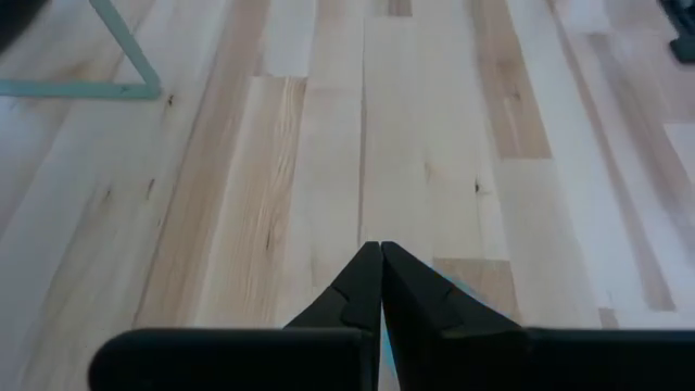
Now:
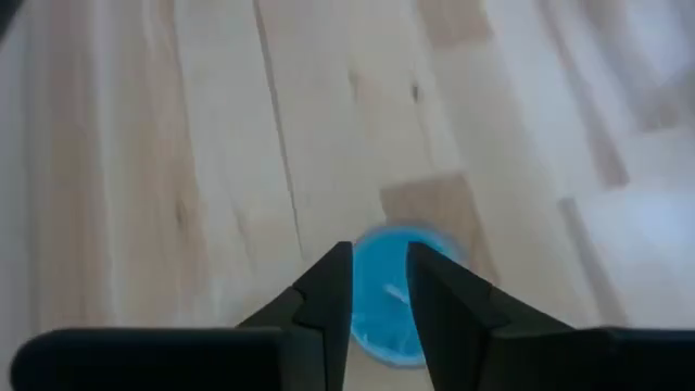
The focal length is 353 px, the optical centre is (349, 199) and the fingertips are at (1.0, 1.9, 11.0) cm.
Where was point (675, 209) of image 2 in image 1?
out of view
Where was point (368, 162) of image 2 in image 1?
[427, 234]
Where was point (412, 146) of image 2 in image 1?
[467, 229]
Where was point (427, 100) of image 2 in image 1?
[486, 196]
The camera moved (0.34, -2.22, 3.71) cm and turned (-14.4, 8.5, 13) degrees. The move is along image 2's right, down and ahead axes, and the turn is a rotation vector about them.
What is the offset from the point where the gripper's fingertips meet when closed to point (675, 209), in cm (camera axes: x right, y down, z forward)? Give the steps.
Same point in image 1: out of view, so can't triangulate
Depth by eye ≈ 19.5 cm
Right of the camera ≈ 18.3 cm
Down from the camera ≈ 0.5 cm
Offset = (right, down, depth) - fingertips = (18.3, 0.5, 19.5) - (1.0, 1.9, 11.0) = (17.3, -1.4, 8.5) cm
Between the fingers? no
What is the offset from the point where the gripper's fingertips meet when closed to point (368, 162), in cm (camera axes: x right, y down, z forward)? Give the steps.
Same point in image 1: (427, 234)
Lens distortion: small
With the camera's turn undone = (427, 234) rotated by (14.4, -8.5, -13) degrees = (370, 133)
Shift in y = 133 - 162 = -29 px
Pixels from centre = 133 - 199 = -66 px
Depth = (focal length · move down - pixels from centre · move ahead) / shift = (353 · (-2.22) - (-66) · 3.71) / (-29) = (-783.66 - (-244.86)) / (-29) = -538.8 / (-29) = 18.6 cm
Right of the camera = (x - centre x) · depth / focal length = (368 - 349) · 18.6 / 353 = 1.0 cm
Down from the camera = (y - centre y) · depth / focal length = (162 - 199) · 18.6 / 353 = -1.9 cm
Offset = (right, down, depth) - fingertips = (1.0, -1.9, 18.6) - (1.0, 1.9, 11.0) = (0.0, -3.8, 7.6) cm
Between the fingers? no
